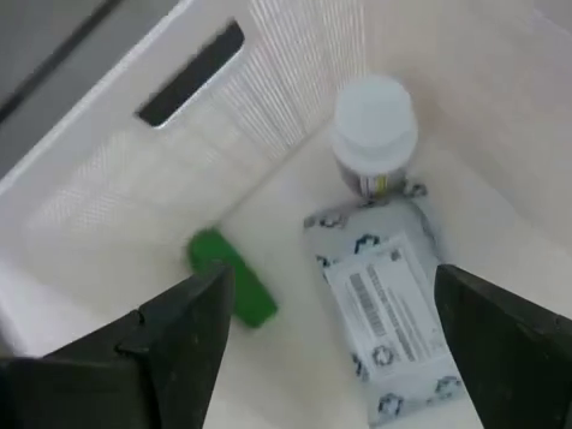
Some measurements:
pre-approach TCP alignment for the white bottle	right 0.036 meters, up 0.025 meters
remaining gripper advance to the white bottle	0.162 meters
